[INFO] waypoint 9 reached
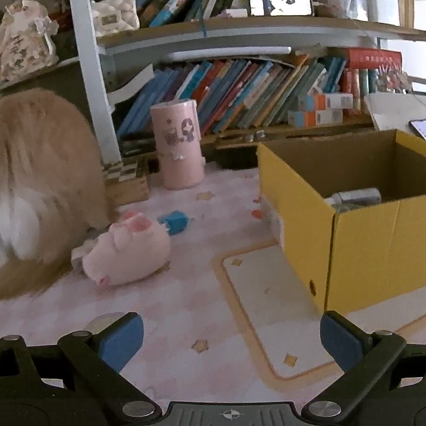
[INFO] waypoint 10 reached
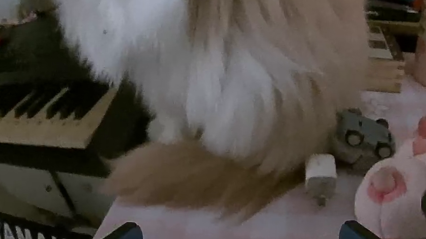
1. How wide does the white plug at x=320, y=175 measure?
2.6 centimetres
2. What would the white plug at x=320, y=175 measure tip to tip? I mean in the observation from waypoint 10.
4.4 centimetres
